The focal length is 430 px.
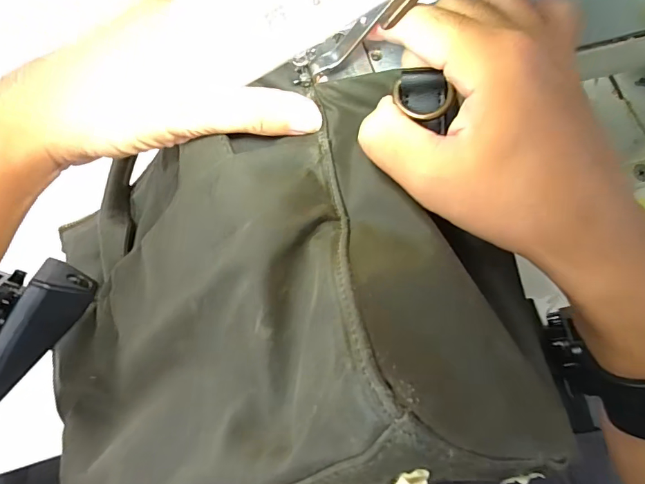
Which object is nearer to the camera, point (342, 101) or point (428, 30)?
point (428, 30)

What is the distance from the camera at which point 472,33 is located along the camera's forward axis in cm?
15.4

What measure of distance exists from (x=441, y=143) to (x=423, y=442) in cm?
10.7

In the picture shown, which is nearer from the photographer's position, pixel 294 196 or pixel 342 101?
pixel 294 196

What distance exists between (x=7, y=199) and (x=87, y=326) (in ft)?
0.358

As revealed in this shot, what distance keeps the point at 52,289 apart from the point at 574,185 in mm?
236

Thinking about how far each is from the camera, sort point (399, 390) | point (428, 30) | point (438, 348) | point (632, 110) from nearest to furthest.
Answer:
point (399, 390)
point (438, 348)
point (428, 30)
point (632, 110)

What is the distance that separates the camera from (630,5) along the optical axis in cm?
22.0

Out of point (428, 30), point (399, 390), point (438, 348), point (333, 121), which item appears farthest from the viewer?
point (333, 121)

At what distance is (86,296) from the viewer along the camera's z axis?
23.4 cm

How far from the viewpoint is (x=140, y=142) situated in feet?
0.639

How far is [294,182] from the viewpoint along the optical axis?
7.64 inches

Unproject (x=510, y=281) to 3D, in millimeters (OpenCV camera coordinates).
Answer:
(87, 18, 194)

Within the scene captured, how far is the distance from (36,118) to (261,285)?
114mm

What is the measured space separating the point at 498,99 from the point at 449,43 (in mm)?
32

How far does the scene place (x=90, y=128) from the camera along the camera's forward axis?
7.32 inches

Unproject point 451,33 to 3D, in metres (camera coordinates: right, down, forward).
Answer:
(0.051, -0.082, 0.160)

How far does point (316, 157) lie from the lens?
20.5 centimetres

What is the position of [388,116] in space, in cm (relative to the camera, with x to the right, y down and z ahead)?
(2.9, -5.5, 18.1)

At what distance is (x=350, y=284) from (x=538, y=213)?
7.4 cm

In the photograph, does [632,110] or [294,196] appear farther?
[632,110]

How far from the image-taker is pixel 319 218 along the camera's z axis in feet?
0.617

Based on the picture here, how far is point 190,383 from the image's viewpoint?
0.664 feet
